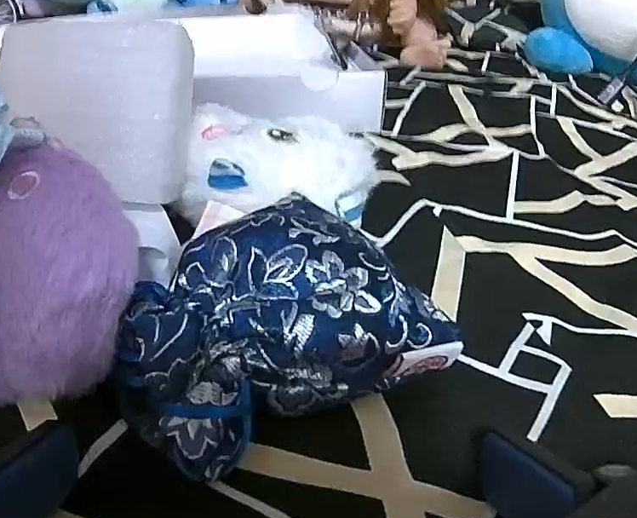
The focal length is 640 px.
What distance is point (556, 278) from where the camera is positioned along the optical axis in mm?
231

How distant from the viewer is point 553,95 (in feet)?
1.398

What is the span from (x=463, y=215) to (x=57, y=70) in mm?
174

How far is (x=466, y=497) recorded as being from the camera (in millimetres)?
146

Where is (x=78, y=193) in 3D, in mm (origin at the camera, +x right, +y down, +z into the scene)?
(-57, -16, 144)

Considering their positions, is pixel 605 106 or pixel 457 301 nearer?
pixel 457 301

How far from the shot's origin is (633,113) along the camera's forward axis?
42.9 cm

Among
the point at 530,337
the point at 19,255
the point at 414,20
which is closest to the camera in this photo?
the point at 19,255

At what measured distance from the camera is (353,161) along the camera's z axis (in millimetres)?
238

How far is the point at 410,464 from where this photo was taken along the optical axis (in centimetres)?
15.5

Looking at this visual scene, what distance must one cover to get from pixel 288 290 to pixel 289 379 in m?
0.023

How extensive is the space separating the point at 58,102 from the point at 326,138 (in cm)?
10.1

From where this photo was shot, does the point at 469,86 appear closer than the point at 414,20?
Yes

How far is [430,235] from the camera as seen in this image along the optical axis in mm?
253

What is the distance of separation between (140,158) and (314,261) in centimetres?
7.0

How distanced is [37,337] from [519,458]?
0.110 meters

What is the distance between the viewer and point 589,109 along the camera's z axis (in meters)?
0.421

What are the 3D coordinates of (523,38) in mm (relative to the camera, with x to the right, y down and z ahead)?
(194, -208, 553)

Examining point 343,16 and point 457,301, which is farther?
point 343,16

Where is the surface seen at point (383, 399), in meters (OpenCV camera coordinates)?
(0.018, 0.039, 0.174)

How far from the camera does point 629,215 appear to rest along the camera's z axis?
0.919ft

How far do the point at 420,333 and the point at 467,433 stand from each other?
0.100 feet

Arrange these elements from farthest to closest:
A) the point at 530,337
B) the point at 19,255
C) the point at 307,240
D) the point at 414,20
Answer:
1. the point at 414,20
2. the point at 530,337
3. the point at 307,240
4. the point at 19,255
